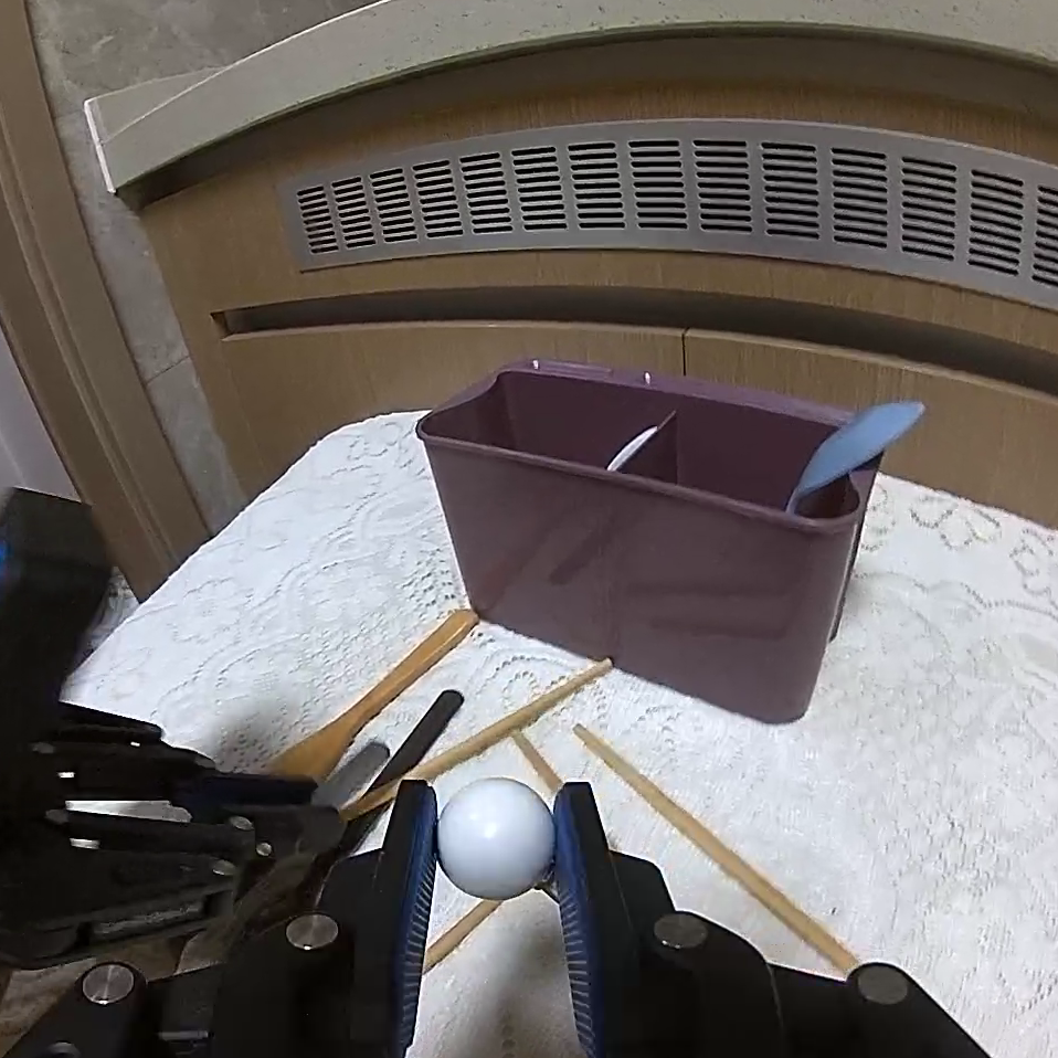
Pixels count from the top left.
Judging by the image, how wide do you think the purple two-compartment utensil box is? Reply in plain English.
Best guess: 13.4 centimetres.
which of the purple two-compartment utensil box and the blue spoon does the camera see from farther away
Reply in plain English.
I think the purple two-compartment utensil box.
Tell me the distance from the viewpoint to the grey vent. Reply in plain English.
Looks like 30.6 centimetres.
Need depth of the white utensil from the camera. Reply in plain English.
It's roughly 27.8 centimetres from the lens.
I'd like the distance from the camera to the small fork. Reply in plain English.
30.0 centimetres from the camera.
